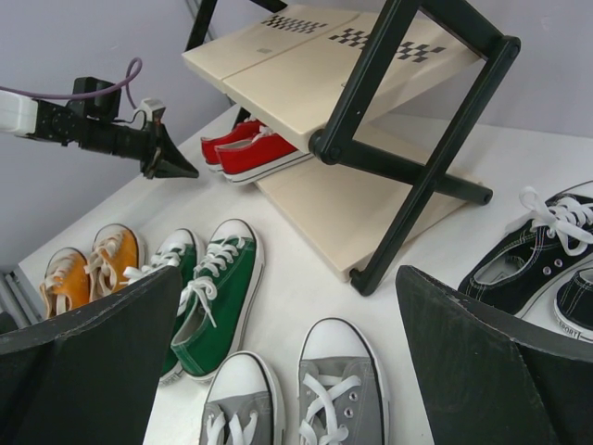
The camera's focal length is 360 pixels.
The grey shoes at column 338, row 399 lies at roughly 32 centimeters from the camera.
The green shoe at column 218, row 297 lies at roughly 45 centimeters from the camera.
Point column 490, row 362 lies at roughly 8 centimeters from the camera.
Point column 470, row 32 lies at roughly 33 centimeters from the camera.
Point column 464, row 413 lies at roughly 9 centimeters from the camera.
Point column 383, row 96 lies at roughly 34 centimeters from the camera.
